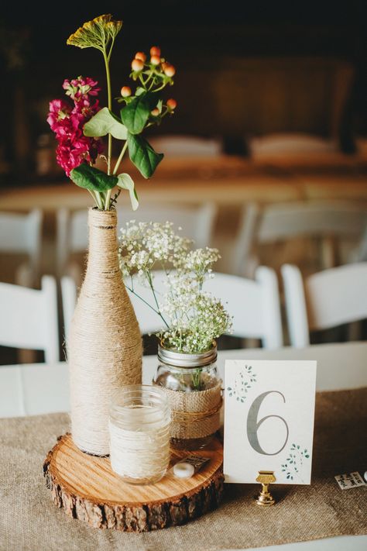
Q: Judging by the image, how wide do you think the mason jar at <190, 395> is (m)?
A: 0.068 m
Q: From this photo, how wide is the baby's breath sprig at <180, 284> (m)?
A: 0.108 m
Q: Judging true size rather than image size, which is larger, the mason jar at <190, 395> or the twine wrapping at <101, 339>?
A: the twine wrapping
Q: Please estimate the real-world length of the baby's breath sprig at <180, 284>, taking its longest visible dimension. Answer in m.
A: 0.182 m
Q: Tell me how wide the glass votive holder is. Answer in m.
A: 0.069 m
